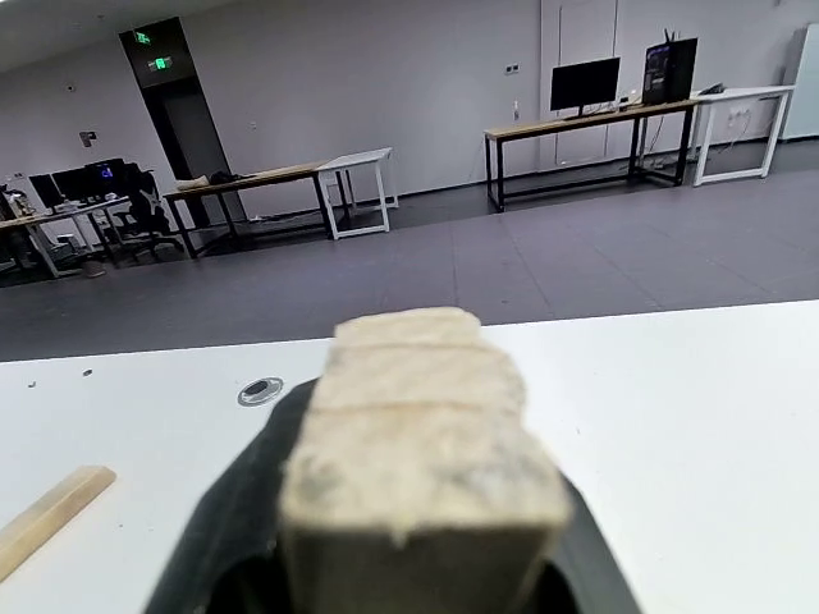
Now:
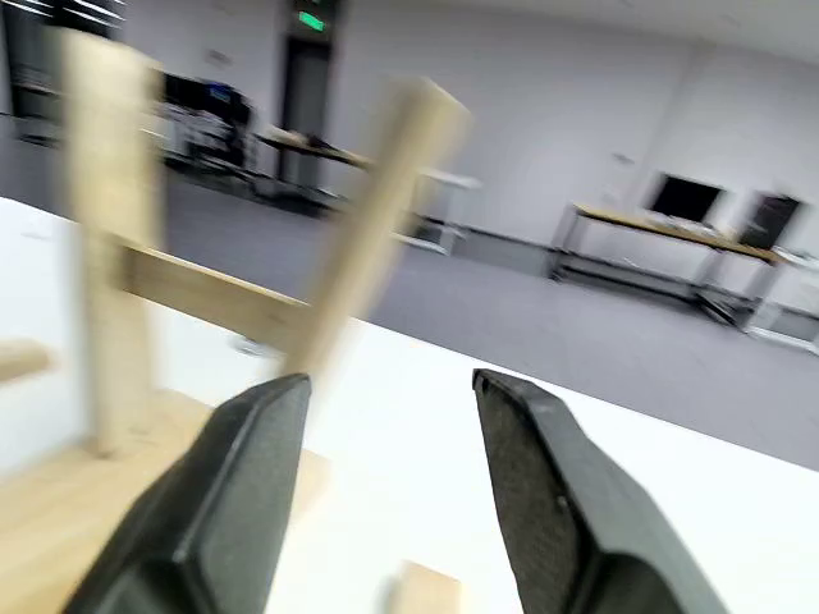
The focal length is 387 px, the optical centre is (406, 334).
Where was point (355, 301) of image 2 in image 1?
moved
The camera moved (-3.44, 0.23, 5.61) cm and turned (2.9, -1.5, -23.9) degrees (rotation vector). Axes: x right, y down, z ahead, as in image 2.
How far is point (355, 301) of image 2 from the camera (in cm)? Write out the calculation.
Match in image 1: it moved, so can't triangulate
Estimated depth ≈ 16.5 cm
